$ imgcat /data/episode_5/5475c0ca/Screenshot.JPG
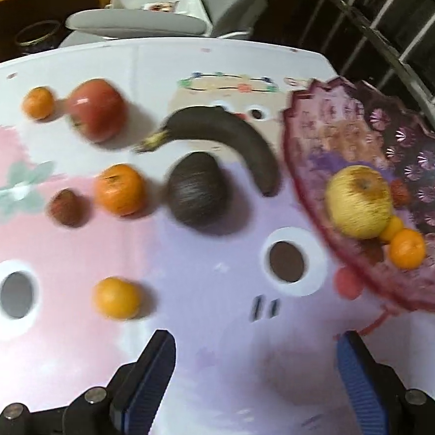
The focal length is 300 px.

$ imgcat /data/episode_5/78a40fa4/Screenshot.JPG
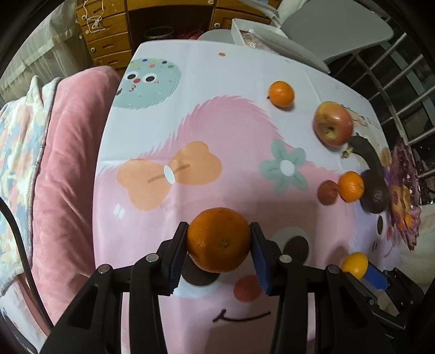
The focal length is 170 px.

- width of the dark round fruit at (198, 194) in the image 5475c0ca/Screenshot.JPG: 51 mm
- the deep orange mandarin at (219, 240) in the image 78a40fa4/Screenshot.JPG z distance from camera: 96 mm
